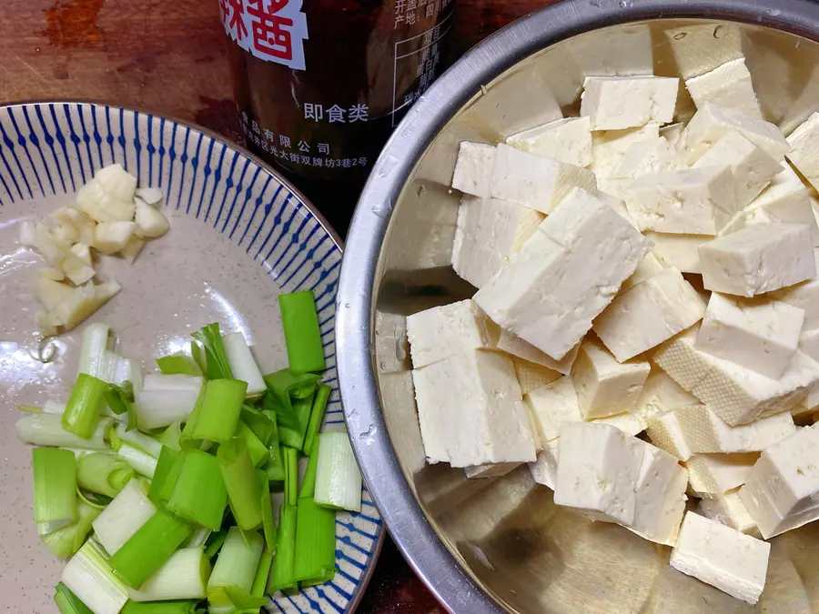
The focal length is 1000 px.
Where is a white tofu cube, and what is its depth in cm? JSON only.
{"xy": [563, 274], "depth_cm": 29.5}
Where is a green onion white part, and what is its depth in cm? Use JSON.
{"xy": [338, 473], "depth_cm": 34.5}
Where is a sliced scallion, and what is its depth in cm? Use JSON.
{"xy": [54, 488], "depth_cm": 34.2}
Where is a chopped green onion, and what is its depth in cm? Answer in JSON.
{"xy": [241, 483], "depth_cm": 32.9}
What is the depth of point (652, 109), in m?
0.326
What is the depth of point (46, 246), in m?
0.371
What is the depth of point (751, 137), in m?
0.316
